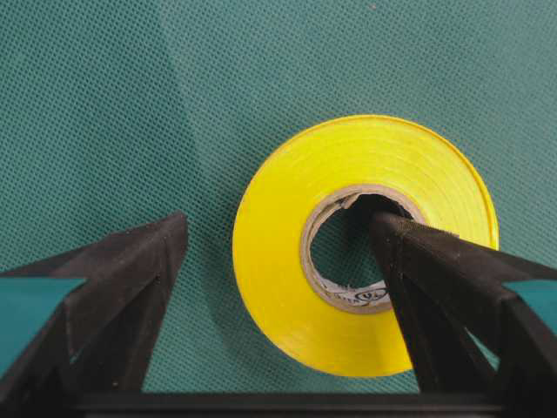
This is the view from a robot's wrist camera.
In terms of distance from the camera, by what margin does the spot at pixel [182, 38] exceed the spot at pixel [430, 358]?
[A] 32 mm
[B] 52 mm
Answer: [A] 32 mm
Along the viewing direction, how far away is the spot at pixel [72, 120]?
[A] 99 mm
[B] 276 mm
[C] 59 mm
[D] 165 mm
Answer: [D] 165 mm
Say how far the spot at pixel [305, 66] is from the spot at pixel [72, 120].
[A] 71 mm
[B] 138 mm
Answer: [A] 71 mm
